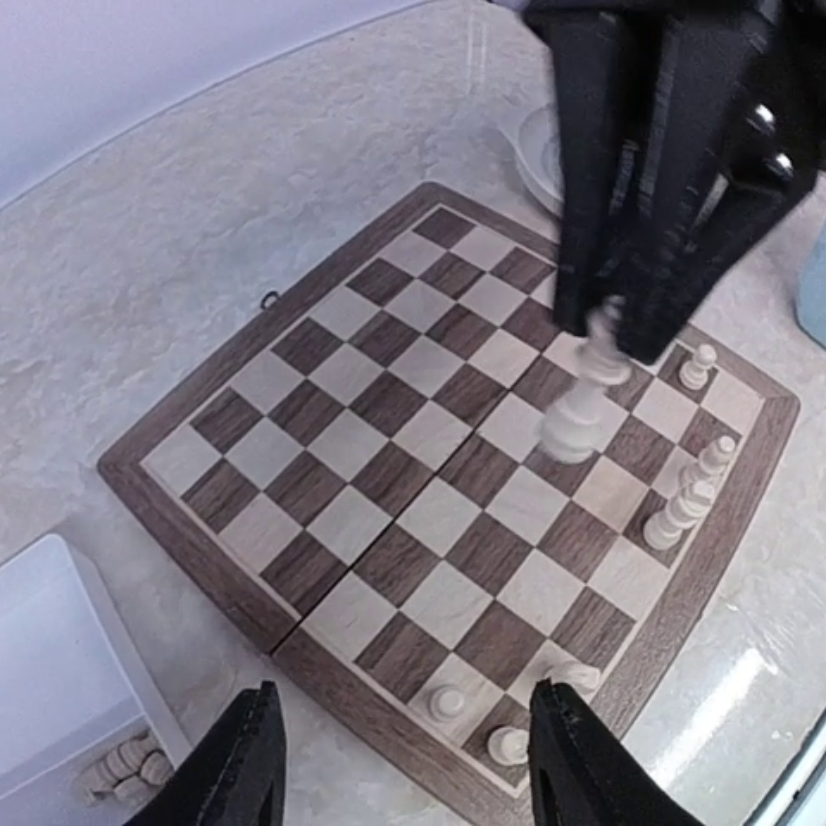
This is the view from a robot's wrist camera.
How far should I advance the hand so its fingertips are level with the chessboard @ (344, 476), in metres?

0.187 m.

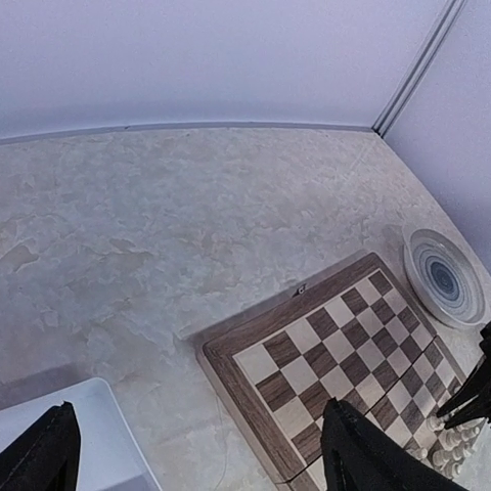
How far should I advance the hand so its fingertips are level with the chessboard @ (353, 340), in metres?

0.210 m.

